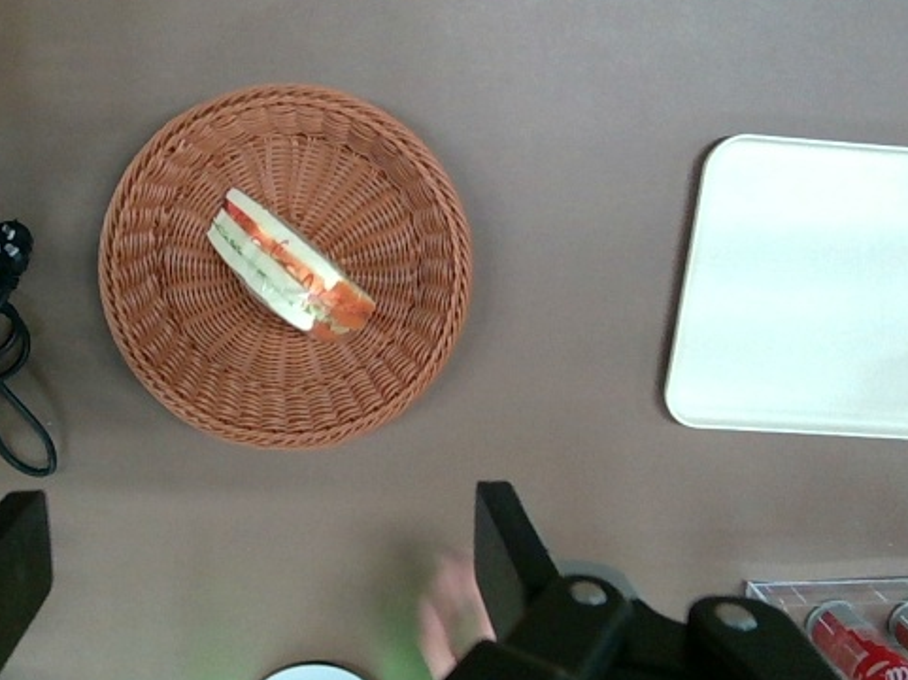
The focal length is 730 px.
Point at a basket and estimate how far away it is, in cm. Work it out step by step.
Location: (321, 157)
Edge pixels: (100, 267), (470, 267)
Size in pixels = 470 - 100 = 370 px
True size ≈ 28.9 cm
Distance = focal length * true size / size in pixels = 730 * 28.9 / 370 = 57.0 cm
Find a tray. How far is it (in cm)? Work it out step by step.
Location: (816, 323)
Edge pixels: (809, 433), (827, 143)
Size in pixels = sqrt((827 - 809)^2 + (433 - 143)^2) = 291 px
True size ≈ 26.7 cm
Distance = focal length * true size / size in pixels = 730 * 26.7 / 291 = 67.0 cm
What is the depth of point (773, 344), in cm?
65.9
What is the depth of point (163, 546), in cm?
68.2
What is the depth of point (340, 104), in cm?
55.3
